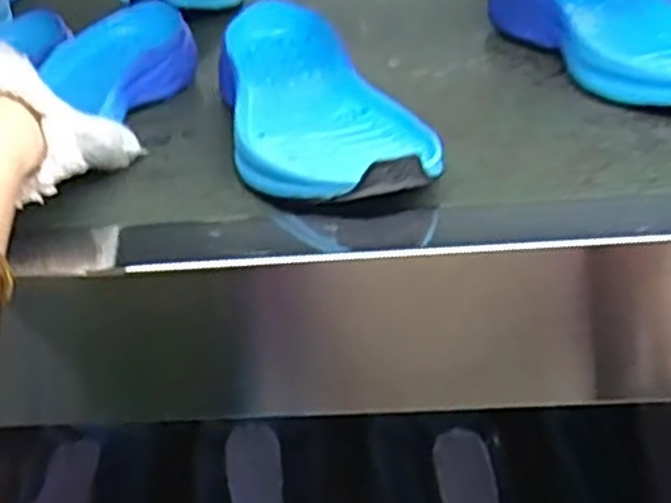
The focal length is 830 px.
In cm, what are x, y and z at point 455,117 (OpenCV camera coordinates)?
(6.7, -7.6, 50.8)

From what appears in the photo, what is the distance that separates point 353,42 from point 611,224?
0.985 feet

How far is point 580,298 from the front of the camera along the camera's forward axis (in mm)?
772

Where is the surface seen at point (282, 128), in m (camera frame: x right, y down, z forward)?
(-0.031, -0.068, 0.474)

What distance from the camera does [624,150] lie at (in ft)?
1.52

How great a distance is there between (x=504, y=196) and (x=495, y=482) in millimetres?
438

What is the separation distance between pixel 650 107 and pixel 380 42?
20.8 centimetres

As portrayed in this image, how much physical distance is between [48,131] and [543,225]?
23.5cm

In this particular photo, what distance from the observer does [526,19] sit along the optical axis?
0.60 m

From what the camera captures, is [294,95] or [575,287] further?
[575,287]

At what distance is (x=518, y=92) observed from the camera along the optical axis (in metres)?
0.55

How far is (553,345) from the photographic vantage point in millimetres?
786

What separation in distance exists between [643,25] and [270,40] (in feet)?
0.78

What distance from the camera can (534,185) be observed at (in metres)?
0.44

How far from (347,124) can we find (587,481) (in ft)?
1.63

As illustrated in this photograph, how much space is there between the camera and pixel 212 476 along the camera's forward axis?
2.859 feet

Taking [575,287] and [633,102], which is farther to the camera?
[575,287]

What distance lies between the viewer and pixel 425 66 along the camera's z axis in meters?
0.59

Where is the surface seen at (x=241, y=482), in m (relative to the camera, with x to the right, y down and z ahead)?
(-0.090, 0.222, 0.774)

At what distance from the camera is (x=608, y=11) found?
598 mm
